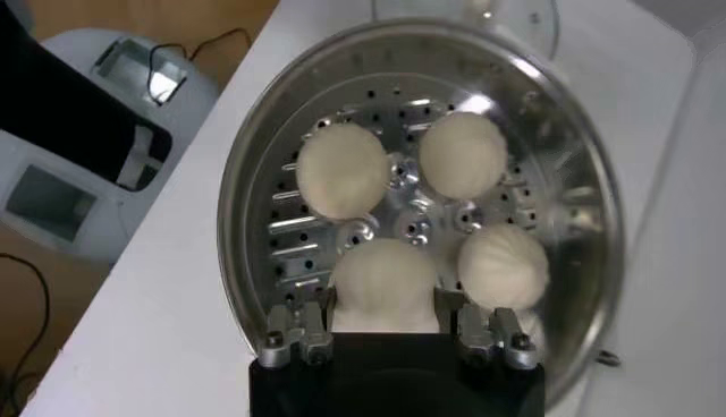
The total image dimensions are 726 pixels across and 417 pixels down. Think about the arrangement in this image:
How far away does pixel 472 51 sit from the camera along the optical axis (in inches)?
11.82

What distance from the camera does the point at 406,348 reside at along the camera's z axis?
15.3cm

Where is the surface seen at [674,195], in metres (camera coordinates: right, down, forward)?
(0.436, -0.021, 0.522)

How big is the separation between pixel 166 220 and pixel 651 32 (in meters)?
0.764

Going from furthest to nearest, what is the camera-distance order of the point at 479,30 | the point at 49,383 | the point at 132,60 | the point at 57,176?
the point at 132,60
the point at 57,176
the point at 49,383
the point at 479,30

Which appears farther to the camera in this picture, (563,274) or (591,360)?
(563,274)

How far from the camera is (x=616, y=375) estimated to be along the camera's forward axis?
1.536 feet

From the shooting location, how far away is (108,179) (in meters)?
0.878

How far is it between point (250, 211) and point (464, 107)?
0.214 metres

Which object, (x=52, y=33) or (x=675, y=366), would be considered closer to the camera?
(x=675, y=366)

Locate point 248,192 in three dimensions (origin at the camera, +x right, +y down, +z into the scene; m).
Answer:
(-0.089, -0.014, 0.281)

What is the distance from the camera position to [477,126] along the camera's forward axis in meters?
0.305

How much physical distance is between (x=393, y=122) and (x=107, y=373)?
15.84 inches

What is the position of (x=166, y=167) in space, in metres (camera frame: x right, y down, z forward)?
(-0.497, -0.106, 0.912)

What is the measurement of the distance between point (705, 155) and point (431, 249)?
1.521 feet

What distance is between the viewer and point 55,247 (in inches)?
33.84

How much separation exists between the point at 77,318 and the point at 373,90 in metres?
1.082

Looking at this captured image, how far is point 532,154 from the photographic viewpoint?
34.4 cm

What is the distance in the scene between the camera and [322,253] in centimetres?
31.1

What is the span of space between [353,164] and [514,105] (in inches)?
6.48

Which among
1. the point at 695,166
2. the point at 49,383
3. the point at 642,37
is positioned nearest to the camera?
the point at 49,383

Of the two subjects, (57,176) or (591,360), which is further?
(57,176)

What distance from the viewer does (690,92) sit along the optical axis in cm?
58.2
